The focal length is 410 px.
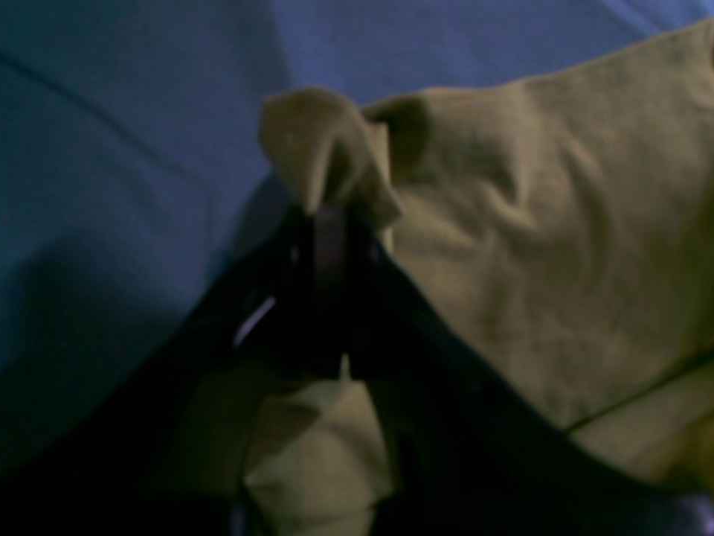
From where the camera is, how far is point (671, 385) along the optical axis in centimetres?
21.8

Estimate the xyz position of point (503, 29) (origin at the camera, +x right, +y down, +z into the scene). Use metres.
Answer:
(0.064, -0.105, 0.184)

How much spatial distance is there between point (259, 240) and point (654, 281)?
0.645ft

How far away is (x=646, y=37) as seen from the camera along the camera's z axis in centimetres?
21.0

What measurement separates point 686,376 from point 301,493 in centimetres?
20.8

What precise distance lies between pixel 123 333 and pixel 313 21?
137 millimetres

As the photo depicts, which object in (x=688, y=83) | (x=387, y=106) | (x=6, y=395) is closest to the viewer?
(x=6, y=395)

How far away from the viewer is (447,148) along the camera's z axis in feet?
0.566

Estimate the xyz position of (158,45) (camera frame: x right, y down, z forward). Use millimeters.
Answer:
(-70, -79, 138)

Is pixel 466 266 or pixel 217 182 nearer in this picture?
pixel 217 182

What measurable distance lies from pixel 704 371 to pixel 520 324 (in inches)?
4.71

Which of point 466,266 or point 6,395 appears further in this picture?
point 466,266

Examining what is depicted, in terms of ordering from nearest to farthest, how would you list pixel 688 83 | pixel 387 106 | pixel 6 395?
pixel 6 395, pixel 387 106, pixel 688 83

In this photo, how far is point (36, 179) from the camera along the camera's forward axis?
0.126 m

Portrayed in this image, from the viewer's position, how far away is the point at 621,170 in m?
0.207

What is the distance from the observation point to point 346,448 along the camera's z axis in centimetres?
15.0

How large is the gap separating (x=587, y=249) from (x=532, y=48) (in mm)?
96

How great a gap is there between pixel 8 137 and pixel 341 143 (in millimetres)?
112

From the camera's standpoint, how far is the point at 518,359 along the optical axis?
0.188 meters

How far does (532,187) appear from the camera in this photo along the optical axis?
18.9 centimetres

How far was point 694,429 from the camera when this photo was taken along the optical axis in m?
0.222

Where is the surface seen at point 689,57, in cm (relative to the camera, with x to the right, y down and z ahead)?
(16.9, -10.7, 21.8)

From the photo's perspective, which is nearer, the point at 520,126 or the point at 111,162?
the point at 111,162
